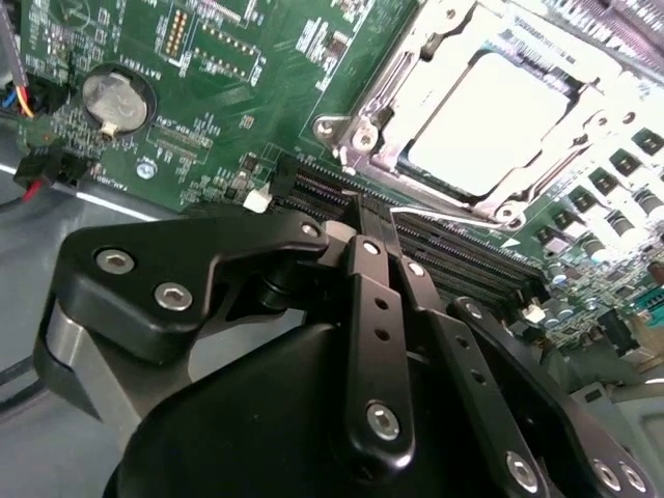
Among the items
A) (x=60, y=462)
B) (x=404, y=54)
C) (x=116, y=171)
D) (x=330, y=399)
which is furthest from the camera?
(x=116, y=171)

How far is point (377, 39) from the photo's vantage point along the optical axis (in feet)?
0.417

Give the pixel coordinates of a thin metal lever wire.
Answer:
(457, 218)

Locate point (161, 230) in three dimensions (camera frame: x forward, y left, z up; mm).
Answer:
(85, 35, 3)

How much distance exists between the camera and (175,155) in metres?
0.153

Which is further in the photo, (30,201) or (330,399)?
(30,201)

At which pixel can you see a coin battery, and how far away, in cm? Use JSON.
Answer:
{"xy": [113, 99], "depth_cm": 13.1}

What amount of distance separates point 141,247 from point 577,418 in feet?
0.323

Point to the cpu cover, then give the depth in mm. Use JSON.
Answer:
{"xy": [364, 135], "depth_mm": 142}

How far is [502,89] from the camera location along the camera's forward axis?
0.428 ft

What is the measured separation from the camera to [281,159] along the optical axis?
151mm

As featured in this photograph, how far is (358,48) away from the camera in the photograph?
5.07 inches

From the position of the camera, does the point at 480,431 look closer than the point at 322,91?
Yes

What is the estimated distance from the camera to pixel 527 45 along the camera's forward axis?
0.414 feet

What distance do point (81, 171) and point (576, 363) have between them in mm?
279

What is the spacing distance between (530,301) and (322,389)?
15.9cm

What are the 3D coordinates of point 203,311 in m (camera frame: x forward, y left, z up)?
(0.072, 0.022, -0.011)

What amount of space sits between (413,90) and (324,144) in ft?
0.123

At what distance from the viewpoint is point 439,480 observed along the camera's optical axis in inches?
2.64

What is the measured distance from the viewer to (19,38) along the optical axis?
125 mm
